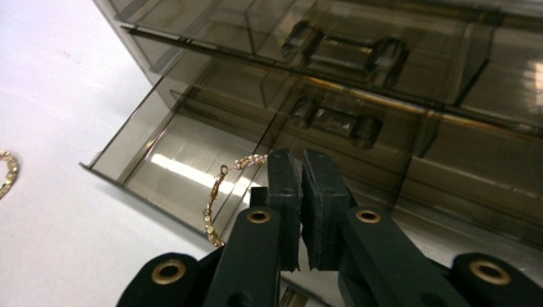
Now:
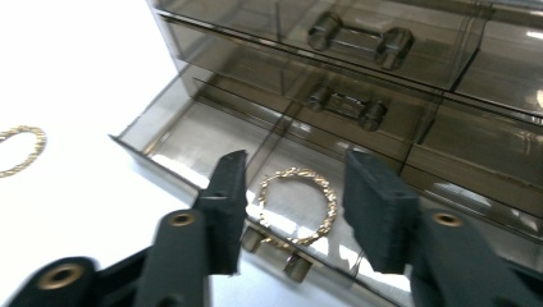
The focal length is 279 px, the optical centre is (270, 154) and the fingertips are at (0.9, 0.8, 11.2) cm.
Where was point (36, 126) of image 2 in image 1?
[8, 150]
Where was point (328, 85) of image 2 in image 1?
[313, 98]
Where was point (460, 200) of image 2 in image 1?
[467, 212]
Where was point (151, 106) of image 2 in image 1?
[125, 128]
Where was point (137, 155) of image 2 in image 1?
[113, 185]
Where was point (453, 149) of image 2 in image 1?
[455, 162]
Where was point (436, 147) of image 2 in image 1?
[436, 161]
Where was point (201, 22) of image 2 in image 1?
[169, 34]
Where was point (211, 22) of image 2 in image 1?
[179, 33]
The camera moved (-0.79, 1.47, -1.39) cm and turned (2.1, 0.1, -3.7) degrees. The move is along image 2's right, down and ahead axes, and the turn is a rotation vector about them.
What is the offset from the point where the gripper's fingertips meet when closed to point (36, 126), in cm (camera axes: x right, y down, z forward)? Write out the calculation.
In image 1: (8, 150)
Lens distortion: small
Without the rotation = (8, 150) rotated by (-2.1, -0.1, 3.7) degrees = (8, 143)
Disparity in x = 8 - 36 = -28 px
Pixels from centre = 8 - 270 = -262 px
Depth = (focal length * move right - pixels from centre * move ahead) / disparity = (279 * (-0.79) - (-262) * (-1.39)) / (-28) = (-220.41 - 364.18) / (-28) = -584.59 / (-28) = 20.9 cm
Right of the camera ~ -17.7 cm
Down from the camera ~ -2.1 cm
Offset = (right, down, depth) - fingertips = (-17.7, -2.1, 20.9) - (0.9, 0.8, 11.2) = (-18.6, -2.9, 9.7) cm
Between the fingers? no
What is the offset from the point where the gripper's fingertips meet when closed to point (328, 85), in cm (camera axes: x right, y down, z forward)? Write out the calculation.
In image 1: (313, 98)
Lens distortion: small
Without the rotation = (313, 98) rotated by (-2.1, -0.1, 3.7) degrees = (315, 111)
Disparity in y = 111 - 85 = 26 px
Pixels from centre = 111 - 154 = -43 px
Depth = (focal length * move down - pixels from centre * move ahead) / disparity = (279 * 1.47 - (-43) * (-1.39)) / 26 = (410.13 - 59.77) / 26 = 350.36 / 26 = 13.5 cm
Right of the camera = (x - centre x) * depth / focal length = (328 - 270) * 13.5 / 279 = 2.8 cm
Down from the camera = (y - centre y) * depth / focal length = (85 - 154) * 13.5 / 279 = -3.3 cm
Offset = (right, down, depth) - fingertips = (2.8, -3.3, 13.5) - (0.9, 0.8, 11.2) = (1.9, -4.1, 2.3) cm
Between the fingers? no
